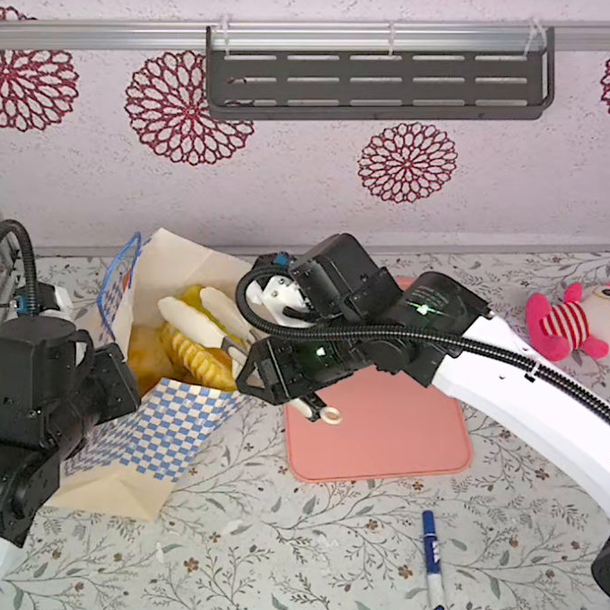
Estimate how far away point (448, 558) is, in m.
0.881
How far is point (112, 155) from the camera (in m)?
1.125
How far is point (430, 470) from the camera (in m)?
0.964
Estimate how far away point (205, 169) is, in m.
1.153
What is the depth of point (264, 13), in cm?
93.7
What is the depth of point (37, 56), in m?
0.987
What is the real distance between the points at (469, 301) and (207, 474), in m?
0.551
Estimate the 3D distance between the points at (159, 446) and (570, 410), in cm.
49.3
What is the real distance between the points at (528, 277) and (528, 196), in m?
0.147
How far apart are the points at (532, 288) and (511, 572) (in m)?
0.520
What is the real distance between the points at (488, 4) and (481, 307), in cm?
59.9
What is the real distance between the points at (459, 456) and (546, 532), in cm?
15.0
